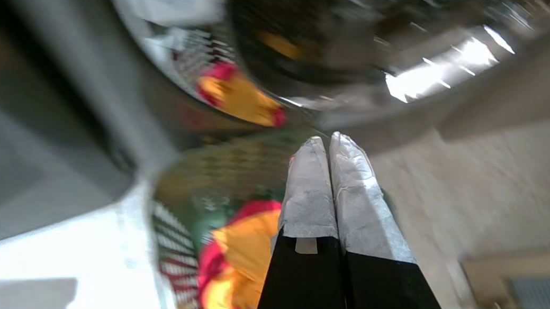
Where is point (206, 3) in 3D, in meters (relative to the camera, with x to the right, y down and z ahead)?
(-0.048, -0.107, 0.248)

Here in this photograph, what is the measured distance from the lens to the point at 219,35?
0.28 metres

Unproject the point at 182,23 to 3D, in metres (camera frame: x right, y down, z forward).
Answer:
(-0.068, -0.097, 0.261)

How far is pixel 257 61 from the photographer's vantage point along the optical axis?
1.085ft

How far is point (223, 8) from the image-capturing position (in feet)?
0.84

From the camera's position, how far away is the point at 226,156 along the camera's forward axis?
0.53 meters

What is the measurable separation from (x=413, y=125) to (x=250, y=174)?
447 mm

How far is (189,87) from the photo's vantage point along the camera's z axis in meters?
0.35

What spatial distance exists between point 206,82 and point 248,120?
10.9 cm

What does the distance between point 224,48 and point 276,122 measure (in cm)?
17.5

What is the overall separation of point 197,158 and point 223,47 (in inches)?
9.39

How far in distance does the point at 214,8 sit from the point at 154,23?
44 mm

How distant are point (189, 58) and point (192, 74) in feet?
0.08

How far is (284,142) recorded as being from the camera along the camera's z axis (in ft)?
1.73

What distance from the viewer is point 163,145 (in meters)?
0.49

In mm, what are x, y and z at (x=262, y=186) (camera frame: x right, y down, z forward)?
(-24, 63, 678)

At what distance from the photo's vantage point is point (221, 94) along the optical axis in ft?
1.22

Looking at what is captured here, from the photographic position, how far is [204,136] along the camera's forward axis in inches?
18.45
